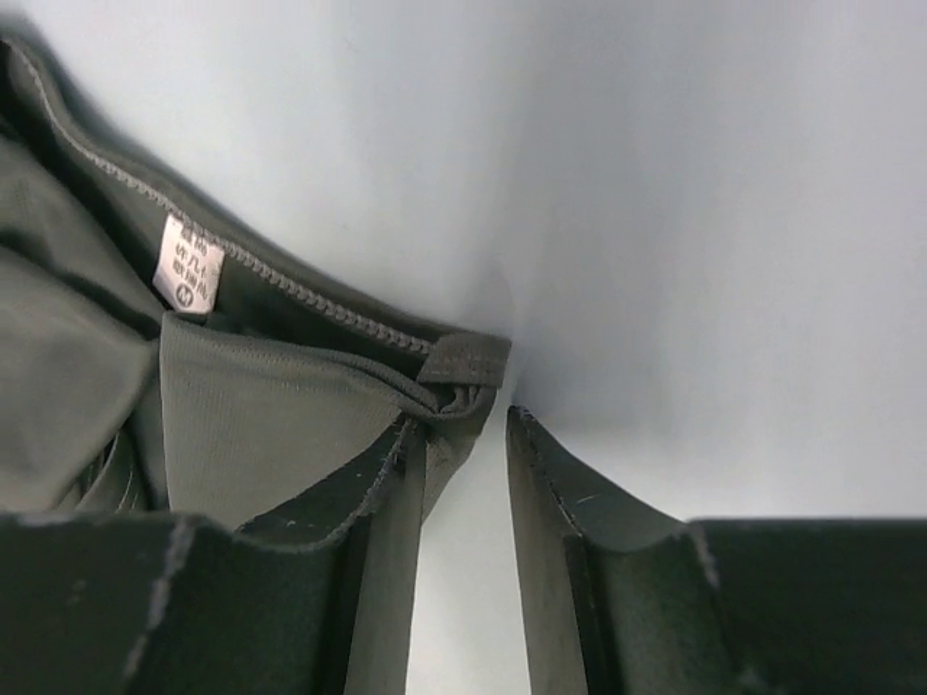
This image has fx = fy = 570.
Question: How much left-right adjustment before the fingers are lined up with the white size label? Round it.
Answer: 8 cm to the left

Question: After a 3 cm push forward along its pointing axis, is the end effector still shy of the white size label? Write 1 for yes and 0 for no.
Answer: 1

